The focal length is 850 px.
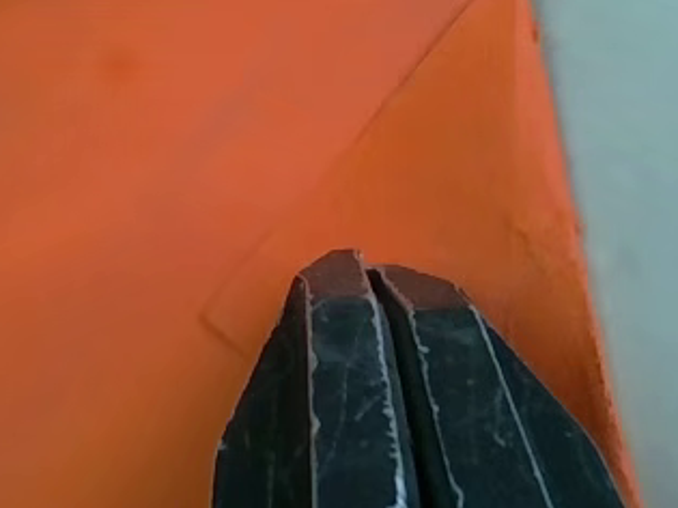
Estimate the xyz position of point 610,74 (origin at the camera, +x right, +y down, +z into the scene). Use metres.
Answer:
(0.037, -0.024, 0.113)

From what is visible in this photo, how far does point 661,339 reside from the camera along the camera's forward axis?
0.096 m

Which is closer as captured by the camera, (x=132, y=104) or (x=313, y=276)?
(x=313, y=276)

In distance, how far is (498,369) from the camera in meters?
0.073

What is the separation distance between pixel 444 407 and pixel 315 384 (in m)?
0.011

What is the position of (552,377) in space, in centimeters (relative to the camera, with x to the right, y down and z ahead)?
(2.3, 1.3, 9.4)

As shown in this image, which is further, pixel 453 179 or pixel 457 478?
pixel 453 179

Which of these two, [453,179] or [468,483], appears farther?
[453,179]

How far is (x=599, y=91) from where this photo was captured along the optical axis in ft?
0.368

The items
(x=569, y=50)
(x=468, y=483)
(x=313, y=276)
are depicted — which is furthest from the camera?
(x=569, y=50)

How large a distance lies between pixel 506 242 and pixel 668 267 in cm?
1.9

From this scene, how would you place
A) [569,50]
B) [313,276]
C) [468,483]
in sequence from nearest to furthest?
[468,483] < [313,276] < [569,50]

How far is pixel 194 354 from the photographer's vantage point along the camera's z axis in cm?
10.4

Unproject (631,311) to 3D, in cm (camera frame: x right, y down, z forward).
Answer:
(3.4, 0.6, 9.8)

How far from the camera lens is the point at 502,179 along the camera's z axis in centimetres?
10.7

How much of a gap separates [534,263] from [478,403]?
0.116ft

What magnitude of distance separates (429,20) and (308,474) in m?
0.077

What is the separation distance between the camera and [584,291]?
0.325ft

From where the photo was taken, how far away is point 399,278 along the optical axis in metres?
0.094

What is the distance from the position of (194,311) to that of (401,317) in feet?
0.114

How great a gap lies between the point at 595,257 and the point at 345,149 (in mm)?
36

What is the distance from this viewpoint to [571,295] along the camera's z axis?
0.099 meters

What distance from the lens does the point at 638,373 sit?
0.095 meters
